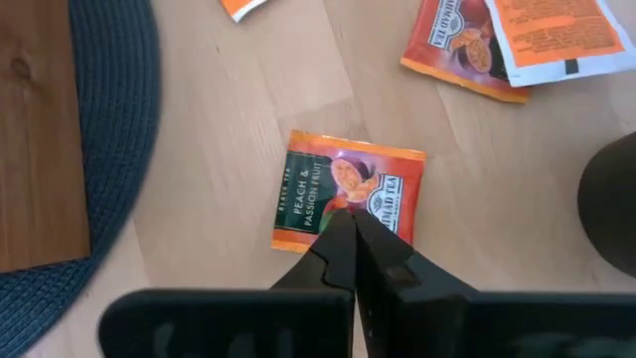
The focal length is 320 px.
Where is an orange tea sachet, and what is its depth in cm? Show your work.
Location: (345, 174)
Opposite edges: (281, 188), (415, 211)
Size in pixels = √((415 - 281)² + (211 - 188)²) = 136 px
Actual size ≈ 7.4 cm
Depth = focal length · actual size / size in pixels = 320 · 7.4 / 136 = 17.4 cm
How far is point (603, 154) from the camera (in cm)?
17.5
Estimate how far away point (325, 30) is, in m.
0.191
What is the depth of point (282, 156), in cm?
18.2
